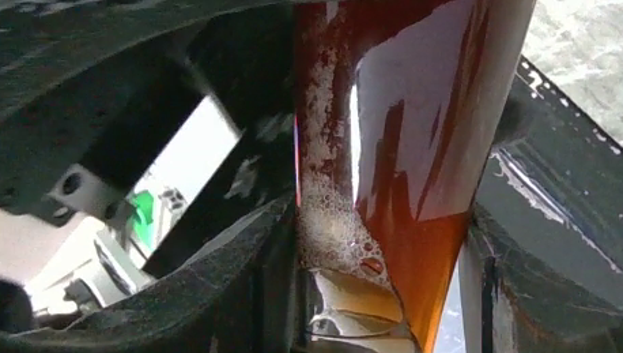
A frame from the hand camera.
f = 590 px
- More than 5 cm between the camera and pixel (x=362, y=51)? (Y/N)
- Y
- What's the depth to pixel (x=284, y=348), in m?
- roughly 0.128 m
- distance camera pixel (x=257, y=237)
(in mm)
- roughly 117 mm
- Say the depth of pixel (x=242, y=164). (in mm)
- roughly 184 mm
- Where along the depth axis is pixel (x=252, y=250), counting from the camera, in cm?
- roughly 10.9 cm
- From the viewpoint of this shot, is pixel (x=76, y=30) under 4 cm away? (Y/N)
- N
